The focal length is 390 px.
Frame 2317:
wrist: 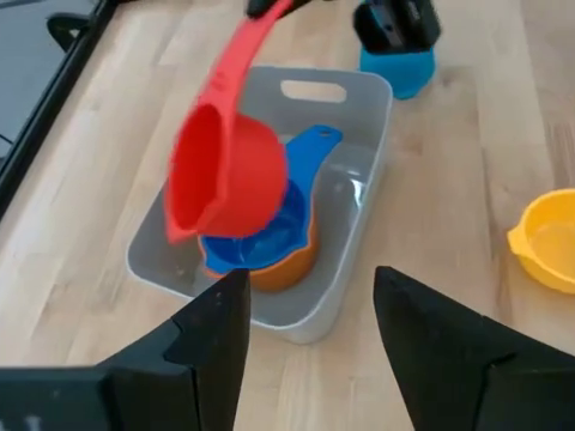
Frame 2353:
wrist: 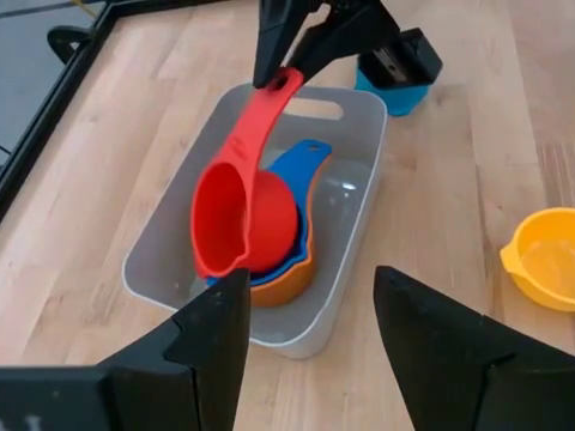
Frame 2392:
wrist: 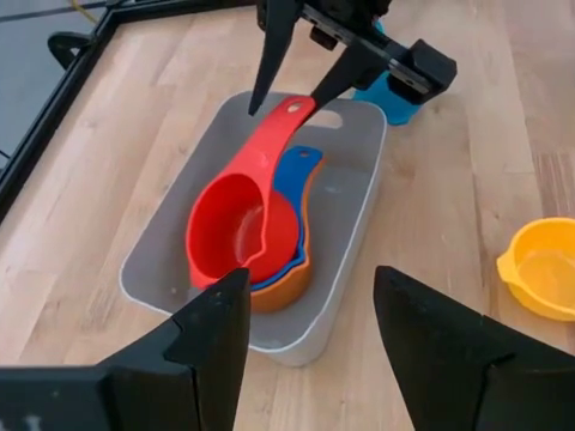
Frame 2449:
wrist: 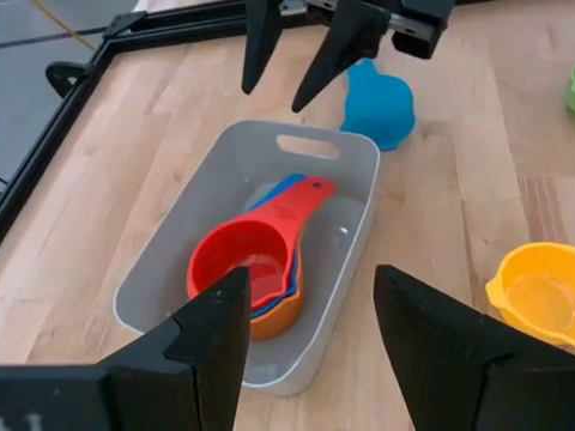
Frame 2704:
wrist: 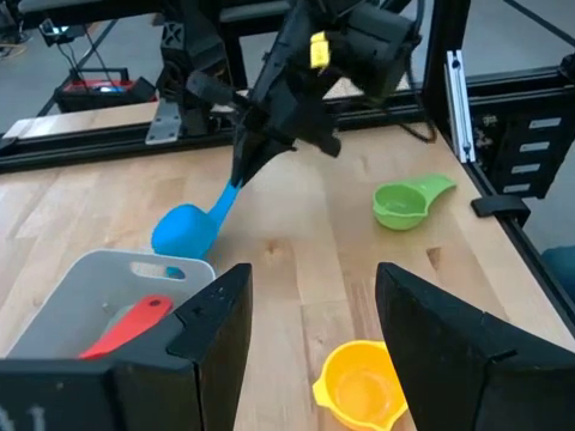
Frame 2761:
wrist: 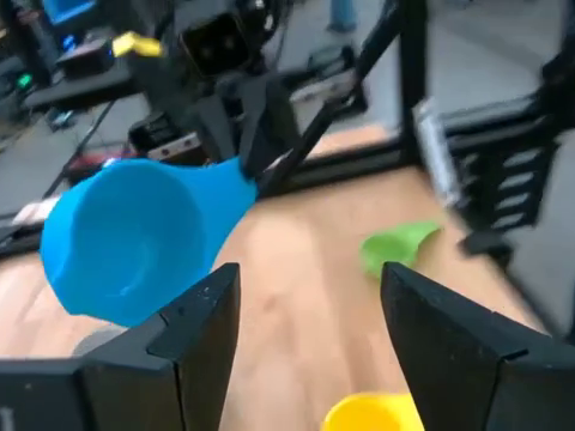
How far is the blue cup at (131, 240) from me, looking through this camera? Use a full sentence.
The z-distance from the camera to the blue cup at (131, 240) is 6.7 inches.
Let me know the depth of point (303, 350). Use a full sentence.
The depth of point (303, 350) is 15.7 inches.
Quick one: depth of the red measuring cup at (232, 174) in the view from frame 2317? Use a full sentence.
Looking through the camera, the red measuring cup at (232, 174) in the view from frame 2317 is about 7.4 inches away.
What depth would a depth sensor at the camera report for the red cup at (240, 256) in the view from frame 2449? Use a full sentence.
Measured from the camera, the red cup at (240, 256) in the view from frame 2449 is 12.4 inches away.
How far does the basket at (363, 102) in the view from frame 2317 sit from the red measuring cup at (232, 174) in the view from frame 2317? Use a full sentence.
The direct distance between the red measuring cup at (232, 174) in the view from frame 2317 and the basket at (363, 102) in the view from frame 2317 works out to 5.9 inches.
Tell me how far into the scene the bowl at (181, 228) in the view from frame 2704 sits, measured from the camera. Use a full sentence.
The depth of the bowl at (181, 228) in the view from frame 2704 is 15.4 inches.
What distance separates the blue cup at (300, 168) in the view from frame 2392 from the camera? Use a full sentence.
From the lens, the blue cup at (300, 168) in the view from frame 2392 is about 11.8 inches away.
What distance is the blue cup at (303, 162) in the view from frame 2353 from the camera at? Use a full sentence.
Seen from the camera, the blue cup at (303, 162) in the view from frame 2353 lies at a depth of 11.8 inches.
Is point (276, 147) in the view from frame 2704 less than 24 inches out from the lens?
Yes.
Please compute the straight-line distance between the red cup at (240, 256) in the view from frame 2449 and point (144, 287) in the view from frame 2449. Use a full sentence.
The vector from the red cup at (240, 256) in the view from frame 2449 to point (144, 287) in the view from frame 2449 has a length of 3.1 inches.
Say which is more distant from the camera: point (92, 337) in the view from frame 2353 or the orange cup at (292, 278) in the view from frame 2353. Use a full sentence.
Between point (92, 337) in the view from frame 2353 and the orange cup at (292, 278) in the view from frame 2353, the more distant from the lens is point (92, 337) in the view from frame 2353.
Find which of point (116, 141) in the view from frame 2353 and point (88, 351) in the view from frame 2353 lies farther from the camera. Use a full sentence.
Looking at point (116, 141) in the view from frame 2353 and point (88, 351) in the view from frame 2353, the one further back is point (116, 141) in the view from frame 2353.
